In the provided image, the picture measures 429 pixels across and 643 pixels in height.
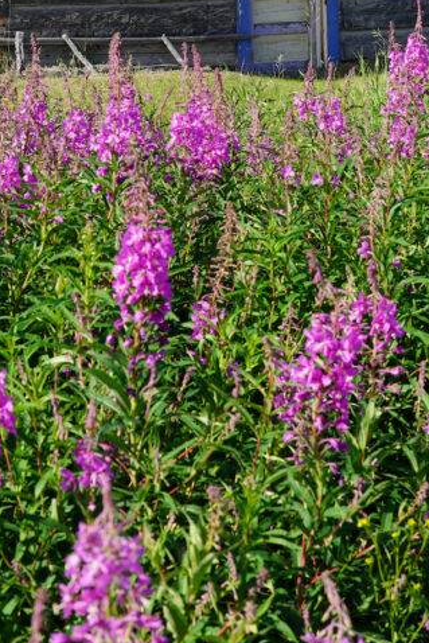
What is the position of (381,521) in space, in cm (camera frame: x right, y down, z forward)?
(47, 57, 363)

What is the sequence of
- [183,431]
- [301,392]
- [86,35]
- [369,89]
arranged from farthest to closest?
[86,35]
[369,89]
[183,431]
[301,392]

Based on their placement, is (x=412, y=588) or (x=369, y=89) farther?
(x=369, y=89)

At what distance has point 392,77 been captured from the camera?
7442 mm

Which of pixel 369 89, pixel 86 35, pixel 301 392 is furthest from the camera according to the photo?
pixel 86 35

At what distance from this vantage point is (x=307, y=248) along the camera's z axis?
5.07 meters

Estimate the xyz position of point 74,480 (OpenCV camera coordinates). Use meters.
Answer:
(-0.36, 0.41, 3.28)

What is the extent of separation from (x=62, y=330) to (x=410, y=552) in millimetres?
1485

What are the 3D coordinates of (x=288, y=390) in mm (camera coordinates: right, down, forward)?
(207, 192, 3526)

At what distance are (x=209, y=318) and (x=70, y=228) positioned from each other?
5.54 ft

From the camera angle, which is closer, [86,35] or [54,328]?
[54,328]

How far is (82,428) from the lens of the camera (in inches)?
136

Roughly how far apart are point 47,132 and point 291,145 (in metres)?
1.11

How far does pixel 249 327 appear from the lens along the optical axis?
4658 mm

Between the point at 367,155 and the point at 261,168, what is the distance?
865 millimetres

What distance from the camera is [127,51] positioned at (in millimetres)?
14685

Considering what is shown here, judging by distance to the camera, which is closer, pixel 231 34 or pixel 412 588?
pixel 412 588

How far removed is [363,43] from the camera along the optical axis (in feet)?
54.1

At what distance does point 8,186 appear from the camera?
5.14 m

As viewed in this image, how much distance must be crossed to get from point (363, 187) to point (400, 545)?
2.45m

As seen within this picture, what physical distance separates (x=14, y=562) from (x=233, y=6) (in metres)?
13.2

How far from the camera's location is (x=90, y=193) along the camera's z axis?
5457mm

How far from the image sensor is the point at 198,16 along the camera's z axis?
15084 mm
